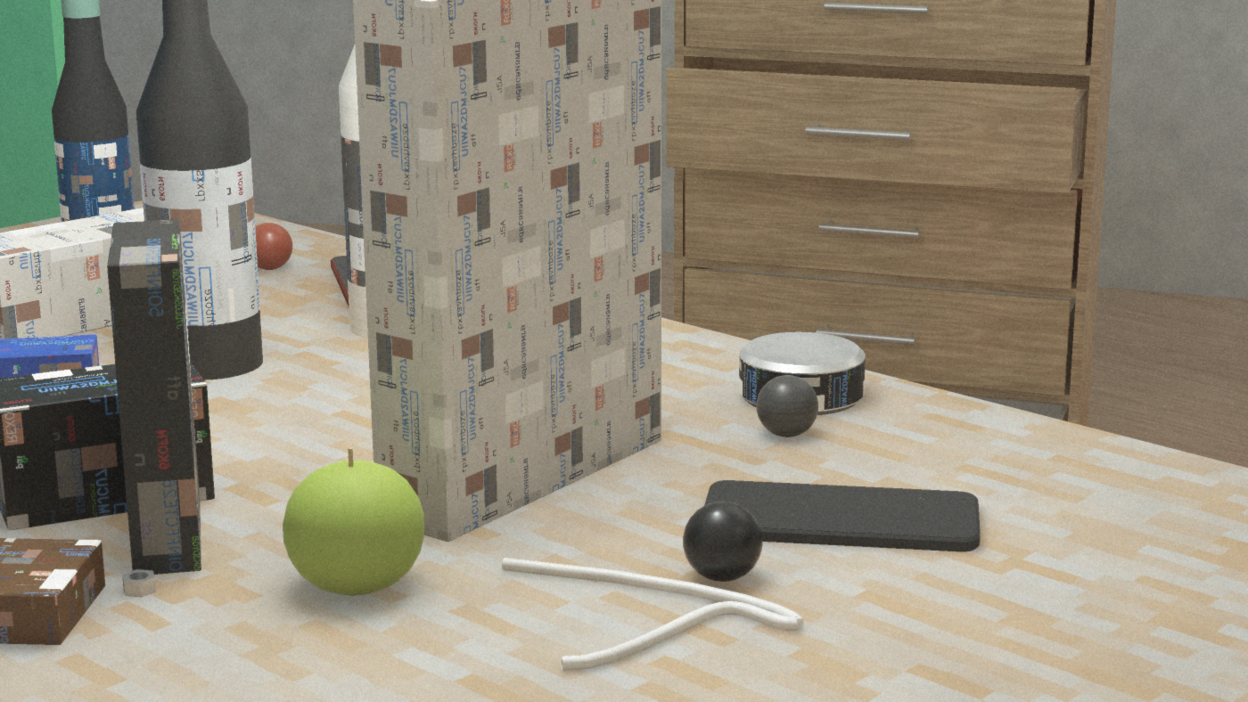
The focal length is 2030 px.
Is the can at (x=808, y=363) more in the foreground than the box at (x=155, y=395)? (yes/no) No
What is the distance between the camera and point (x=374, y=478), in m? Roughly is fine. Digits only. 1.1
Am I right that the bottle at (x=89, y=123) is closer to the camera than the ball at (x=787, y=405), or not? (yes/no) No
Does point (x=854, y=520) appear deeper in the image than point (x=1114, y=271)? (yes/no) No
